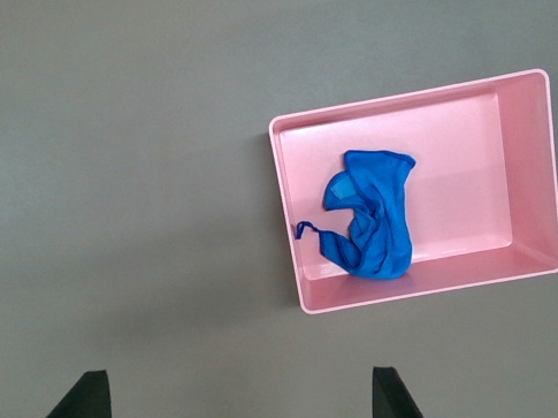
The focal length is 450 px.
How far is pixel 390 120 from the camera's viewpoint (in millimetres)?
611

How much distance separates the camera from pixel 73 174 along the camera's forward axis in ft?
2.040

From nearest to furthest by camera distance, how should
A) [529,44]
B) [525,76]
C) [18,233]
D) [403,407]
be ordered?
[403,407]
[525,76]
[529,44]
[18,233]

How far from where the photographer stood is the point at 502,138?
0.613 metres

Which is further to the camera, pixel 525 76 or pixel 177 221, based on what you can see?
pixel 177 221

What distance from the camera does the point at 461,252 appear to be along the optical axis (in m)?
0.639

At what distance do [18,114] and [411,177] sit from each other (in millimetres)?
553

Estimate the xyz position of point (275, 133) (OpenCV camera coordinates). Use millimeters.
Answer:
(-5, -98, 577)

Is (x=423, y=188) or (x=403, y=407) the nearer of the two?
(x=403, y=407)

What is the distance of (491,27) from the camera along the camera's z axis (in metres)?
0.591

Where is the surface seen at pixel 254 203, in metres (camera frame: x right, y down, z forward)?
(-0.034, -0.008, 0.628)

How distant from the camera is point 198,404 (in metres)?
0.675

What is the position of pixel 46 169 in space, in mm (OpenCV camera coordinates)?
(-329, -55, 621)

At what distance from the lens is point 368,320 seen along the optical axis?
654 mm

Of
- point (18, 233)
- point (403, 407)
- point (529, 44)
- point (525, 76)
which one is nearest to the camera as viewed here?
point (403, 407)

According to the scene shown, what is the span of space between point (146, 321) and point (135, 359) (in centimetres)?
6.4

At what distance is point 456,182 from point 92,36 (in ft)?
1.756

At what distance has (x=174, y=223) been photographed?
632mm

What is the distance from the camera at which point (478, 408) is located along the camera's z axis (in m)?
0.674

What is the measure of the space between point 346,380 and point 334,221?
24.4 cm

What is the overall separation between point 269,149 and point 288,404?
386mm

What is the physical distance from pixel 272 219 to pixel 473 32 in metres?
0.366

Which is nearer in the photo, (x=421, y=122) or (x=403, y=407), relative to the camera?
(x=403, y=407)
